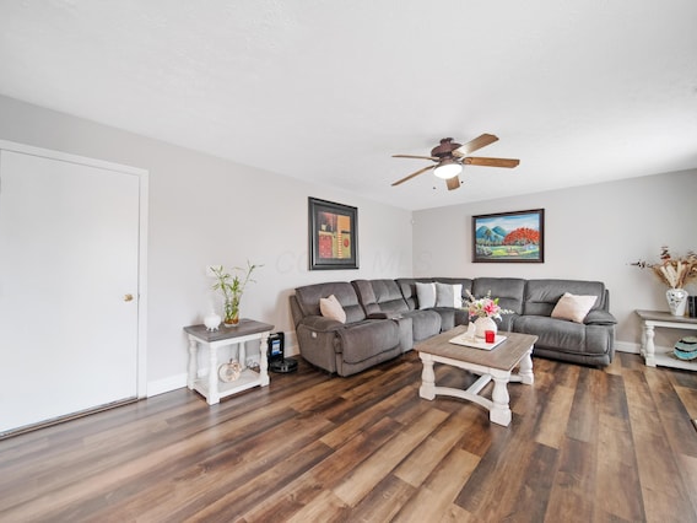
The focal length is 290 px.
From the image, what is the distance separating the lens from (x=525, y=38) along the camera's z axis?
1478 mm

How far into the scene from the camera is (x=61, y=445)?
198 centimetres

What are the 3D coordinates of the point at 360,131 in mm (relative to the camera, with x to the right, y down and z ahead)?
(110, -1163, 2564)

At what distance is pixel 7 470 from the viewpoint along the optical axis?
68.3 inches

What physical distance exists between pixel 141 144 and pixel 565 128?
12.4 ft

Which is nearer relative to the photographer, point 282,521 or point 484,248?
point 282,521

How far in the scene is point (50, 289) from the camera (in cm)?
224

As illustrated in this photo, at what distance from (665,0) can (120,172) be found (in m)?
3.67

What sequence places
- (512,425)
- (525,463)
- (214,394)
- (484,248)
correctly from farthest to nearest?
(484,248) > (214,394) > (512,425) > (525,463)

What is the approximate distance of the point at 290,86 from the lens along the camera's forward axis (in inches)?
75.6

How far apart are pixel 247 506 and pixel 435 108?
108 inches

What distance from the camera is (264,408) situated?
8.03 ft

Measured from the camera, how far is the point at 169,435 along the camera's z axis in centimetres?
208

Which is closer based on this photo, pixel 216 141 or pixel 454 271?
pixel 216 141

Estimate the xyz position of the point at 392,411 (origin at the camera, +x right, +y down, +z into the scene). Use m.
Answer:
(0.36, 1.23, 2.35)

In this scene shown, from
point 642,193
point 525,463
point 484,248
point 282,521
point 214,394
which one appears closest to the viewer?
point 282,521

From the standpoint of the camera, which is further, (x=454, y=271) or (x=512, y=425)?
(x=454, y=271)

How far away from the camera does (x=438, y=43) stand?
1526 mm

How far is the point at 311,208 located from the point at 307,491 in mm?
3261

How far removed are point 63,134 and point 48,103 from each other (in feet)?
0.70

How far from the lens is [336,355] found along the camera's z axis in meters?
3.03

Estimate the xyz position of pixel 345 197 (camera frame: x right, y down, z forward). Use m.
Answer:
(-0.04, -1.05, 4.63)

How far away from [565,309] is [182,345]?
457cm
